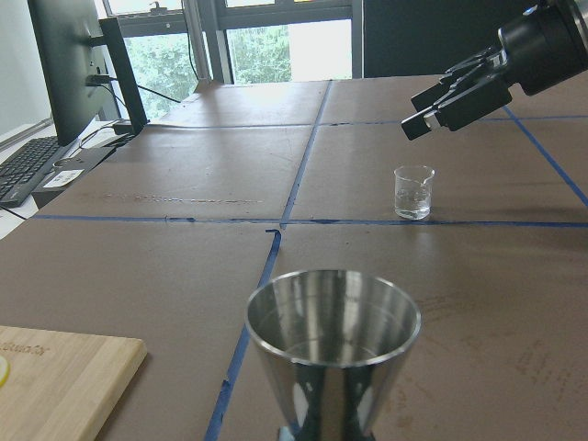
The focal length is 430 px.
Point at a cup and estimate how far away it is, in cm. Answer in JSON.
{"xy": [413, 187], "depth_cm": 54.6}
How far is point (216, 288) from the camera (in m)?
0.473
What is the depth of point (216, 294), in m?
0.465
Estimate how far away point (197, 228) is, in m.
0.587
